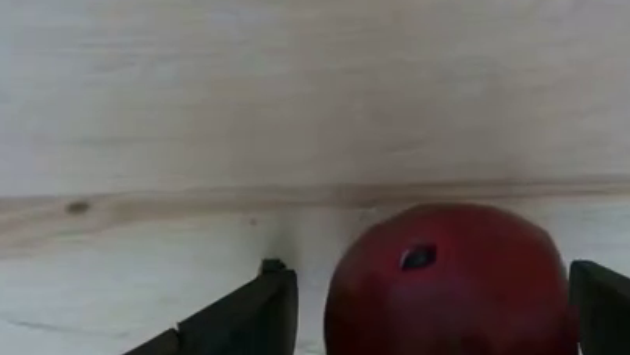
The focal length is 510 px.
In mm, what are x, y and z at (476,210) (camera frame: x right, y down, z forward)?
(30, 6, 91)

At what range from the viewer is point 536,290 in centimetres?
8.1

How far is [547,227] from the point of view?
10.8 cm

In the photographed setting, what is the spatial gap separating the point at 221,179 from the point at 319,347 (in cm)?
4.9

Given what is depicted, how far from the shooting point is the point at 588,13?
0.296 feet

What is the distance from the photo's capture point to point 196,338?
7.3cm

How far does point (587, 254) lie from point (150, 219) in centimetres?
9.8

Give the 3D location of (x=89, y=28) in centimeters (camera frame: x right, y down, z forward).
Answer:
(-3.9, -2.6, 9.7)

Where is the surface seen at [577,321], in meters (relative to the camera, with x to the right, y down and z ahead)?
(0.047, 0.026, 0.084)

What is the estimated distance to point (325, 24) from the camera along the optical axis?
0.094 meters

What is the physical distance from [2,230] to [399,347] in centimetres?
8.6

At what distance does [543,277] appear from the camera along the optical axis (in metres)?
0.082

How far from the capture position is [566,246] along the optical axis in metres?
0.110

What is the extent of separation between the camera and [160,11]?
0.311 feet

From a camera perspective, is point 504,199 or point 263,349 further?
point 504,199

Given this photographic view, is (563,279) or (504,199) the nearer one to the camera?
(563,279)

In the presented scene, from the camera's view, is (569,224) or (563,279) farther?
(569,224)

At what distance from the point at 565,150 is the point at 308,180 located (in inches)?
2.14

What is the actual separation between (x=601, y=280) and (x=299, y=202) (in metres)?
0.061

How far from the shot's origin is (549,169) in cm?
10.3
